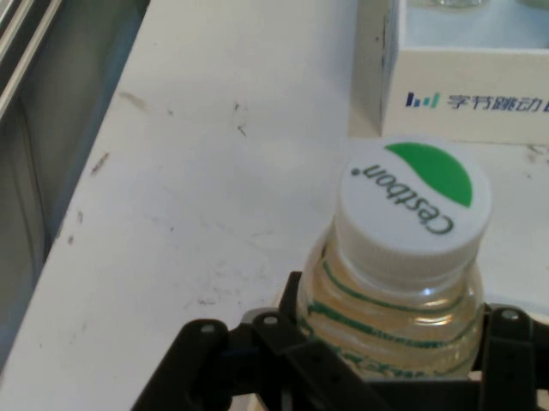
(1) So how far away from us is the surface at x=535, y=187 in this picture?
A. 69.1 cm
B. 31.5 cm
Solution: B
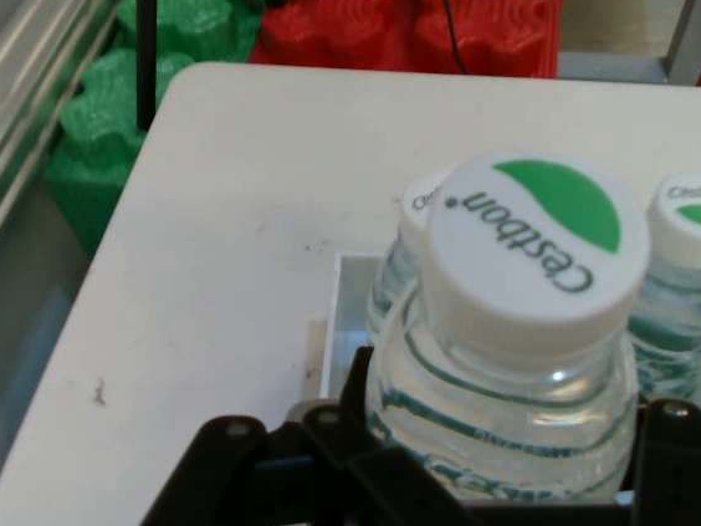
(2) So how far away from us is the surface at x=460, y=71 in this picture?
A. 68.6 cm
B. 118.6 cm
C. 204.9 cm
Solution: A
